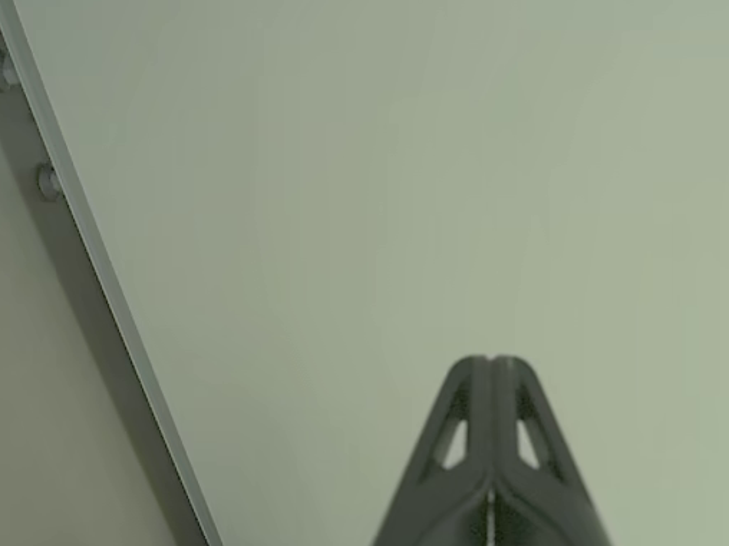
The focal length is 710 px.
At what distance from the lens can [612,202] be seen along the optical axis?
1.905ft

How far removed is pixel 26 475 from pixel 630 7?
0.69 meters

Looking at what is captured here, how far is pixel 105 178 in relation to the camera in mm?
687

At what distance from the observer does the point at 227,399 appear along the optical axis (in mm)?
788

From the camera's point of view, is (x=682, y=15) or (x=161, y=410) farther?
(x=161, y=410)

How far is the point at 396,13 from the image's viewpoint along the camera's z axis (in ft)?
1.82

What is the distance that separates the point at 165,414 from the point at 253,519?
180 mm

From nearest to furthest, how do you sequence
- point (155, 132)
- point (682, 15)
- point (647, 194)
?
point (682, 15) → point (647, 194) → point (155, 132)

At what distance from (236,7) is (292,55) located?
0.05m

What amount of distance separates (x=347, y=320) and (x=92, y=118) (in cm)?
28.8

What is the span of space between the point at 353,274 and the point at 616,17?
0.32 metres

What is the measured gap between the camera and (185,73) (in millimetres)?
619

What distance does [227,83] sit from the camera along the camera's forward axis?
0.61 meters

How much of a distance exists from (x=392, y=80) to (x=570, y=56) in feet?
0.47

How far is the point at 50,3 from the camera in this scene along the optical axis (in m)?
0.62

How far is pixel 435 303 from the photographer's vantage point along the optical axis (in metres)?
0.67

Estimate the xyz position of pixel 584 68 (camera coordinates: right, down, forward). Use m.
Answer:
(0.173, -0.161, 0.536)

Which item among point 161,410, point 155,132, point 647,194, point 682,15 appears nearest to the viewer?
point 682,15

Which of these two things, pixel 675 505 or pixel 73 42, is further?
pixel 675 505

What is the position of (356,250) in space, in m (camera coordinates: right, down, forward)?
(-0.003, -0.022, 0.663)

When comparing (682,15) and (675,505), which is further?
(675,505)

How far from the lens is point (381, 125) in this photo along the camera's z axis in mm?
600

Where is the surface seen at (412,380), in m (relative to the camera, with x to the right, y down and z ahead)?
(0.054, 0.111, 0.723)
